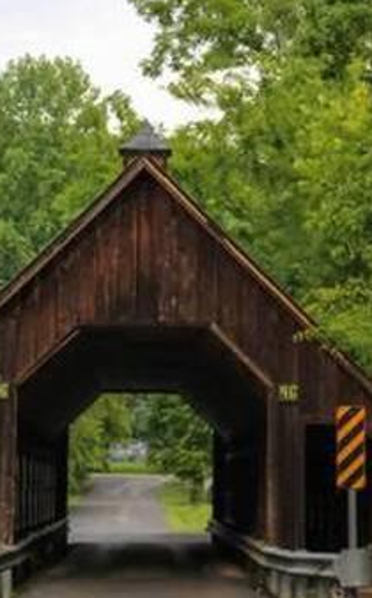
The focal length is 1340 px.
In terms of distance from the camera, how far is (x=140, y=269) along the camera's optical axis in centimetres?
2145

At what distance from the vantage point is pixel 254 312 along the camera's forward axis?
21329 millimetres

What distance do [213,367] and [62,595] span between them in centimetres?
631

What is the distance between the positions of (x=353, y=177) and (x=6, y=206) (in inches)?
1711

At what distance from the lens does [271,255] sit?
33104mm

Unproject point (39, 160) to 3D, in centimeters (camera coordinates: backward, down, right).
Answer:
(-5680, -592, -622)

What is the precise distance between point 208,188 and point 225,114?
203 centimetres

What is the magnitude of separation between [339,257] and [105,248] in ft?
17.6

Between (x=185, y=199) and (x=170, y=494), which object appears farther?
(x=170, y=494)

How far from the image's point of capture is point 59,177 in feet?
183

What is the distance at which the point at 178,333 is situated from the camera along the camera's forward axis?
22394 millimetres

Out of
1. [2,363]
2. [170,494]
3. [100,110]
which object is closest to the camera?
[2,363]

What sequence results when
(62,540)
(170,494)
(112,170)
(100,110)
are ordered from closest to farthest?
(62,540)
(112,170)
(100,110)
(170,494)

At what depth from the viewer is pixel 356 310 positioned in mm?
16049

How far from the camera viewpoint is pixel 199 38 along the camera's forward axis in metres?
36.7

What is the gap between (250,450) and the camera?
90.1 feet

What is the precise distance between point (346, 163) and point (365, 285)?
5673 millimetres

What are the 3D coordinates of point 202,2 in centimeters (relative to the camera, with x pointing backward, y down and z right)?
(-3675, -817, 47)

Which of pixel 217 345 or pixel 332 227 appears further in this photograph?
pixel 217 345

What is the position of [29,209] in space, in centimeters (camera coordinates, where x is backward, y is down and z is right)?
(-5731, -384, -673)

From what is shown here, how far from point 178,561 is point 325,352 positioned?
28.9ft

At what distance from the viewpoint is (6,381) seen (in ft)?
69.2

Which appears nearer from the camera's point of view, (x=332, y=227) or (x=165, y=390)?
(x=332, y=227)
